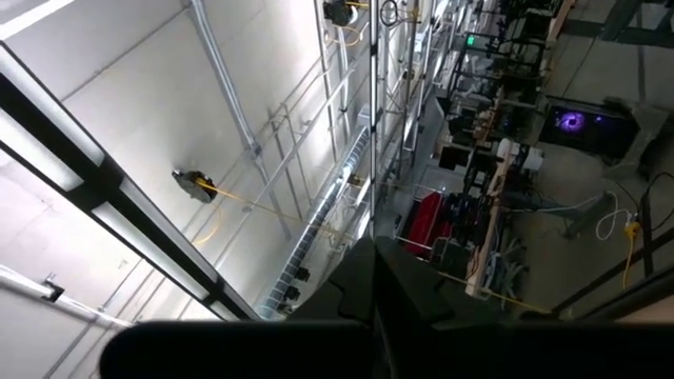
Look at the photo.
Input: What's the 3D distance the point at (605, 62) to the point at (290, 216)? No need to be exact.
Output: Close to 12 feet.
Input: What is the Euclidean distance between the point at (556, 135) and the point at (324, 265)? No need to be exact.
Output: About 12 feet apart.
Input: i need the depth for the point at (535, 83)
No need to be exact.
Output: The point at (535, 83) sits about 15 feet away.
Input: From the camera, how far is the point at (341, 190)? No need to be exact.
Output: Estimated at 17 feet.
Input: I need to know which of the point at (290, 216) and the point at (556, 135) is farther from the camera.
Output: The point at (290, 216), it's more distant.
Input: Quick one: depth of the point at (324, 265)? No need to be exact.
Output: It's roughly 17 feet from the lens.
